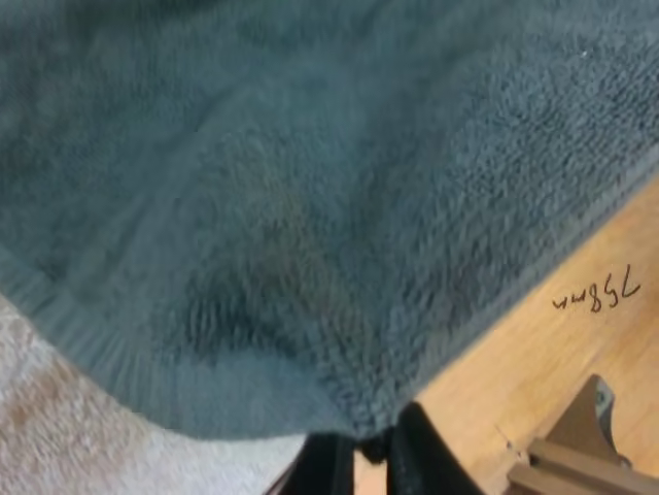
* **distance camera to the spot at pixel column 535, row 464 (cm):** 34.6
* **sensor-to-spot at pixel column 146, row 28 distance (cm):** 20.2
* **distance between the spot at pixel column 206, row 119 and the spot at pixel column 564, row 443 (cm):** 27.0
